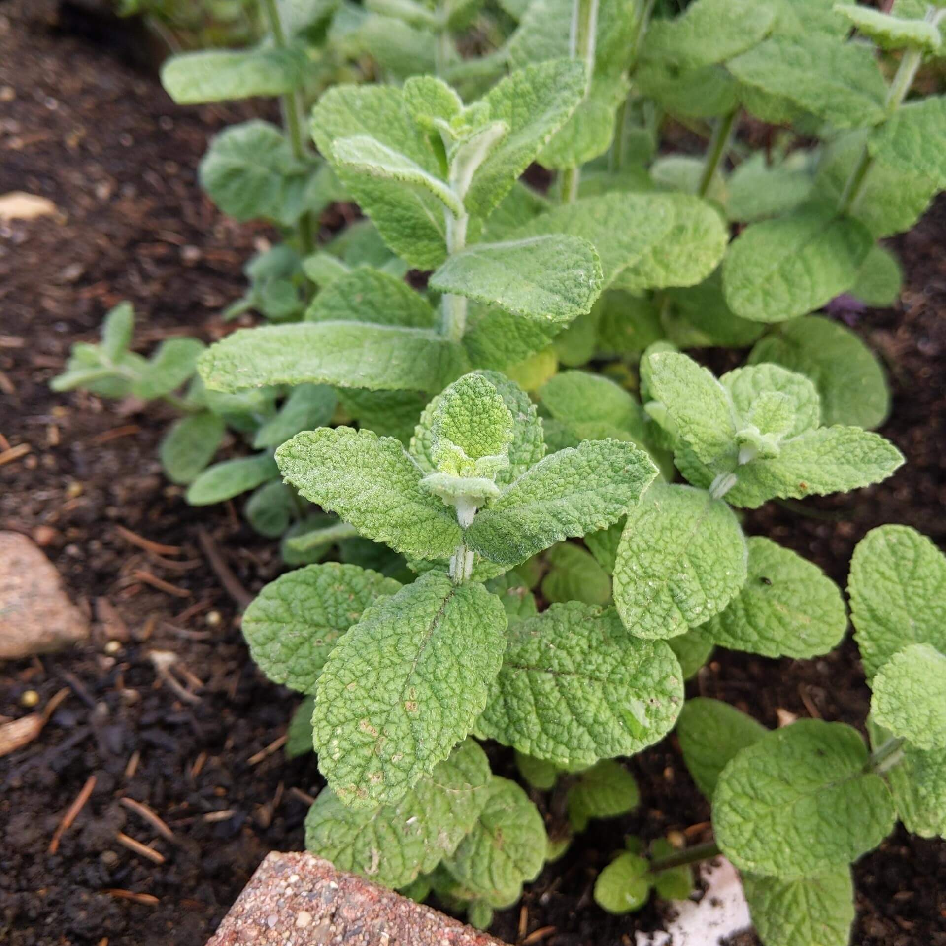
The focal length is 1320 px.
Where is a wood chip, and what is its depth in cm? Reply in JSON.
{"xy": [72, 814], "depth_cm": 30.6}
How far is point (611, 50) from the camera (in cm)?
33.1
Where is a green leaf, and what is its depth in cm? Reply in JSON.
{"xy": [332, 357], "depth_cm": 28.2}
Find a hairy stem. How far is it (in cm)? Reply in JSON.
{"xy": [892, 107], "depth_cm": 31.8}
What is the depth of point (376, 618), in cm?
25.7
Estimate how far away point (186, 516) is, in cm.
37.8
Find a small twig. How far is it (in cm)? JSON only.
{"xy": [223, 570], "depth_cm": 36.3}
